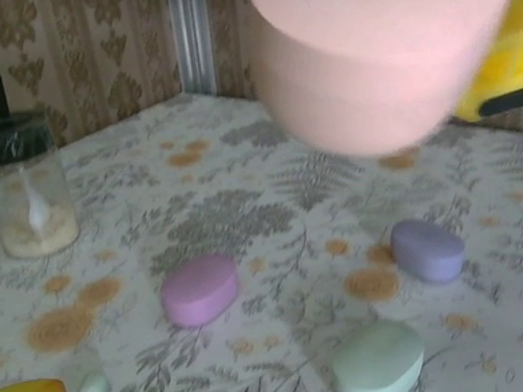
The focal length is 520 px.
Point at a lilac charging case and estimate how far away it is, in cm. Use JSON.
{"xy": [198, 290], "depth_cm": 34.4}
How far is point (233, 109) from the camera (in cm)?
75.5
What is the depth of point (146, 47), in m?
0.77
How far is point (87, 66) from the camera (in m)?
0.69
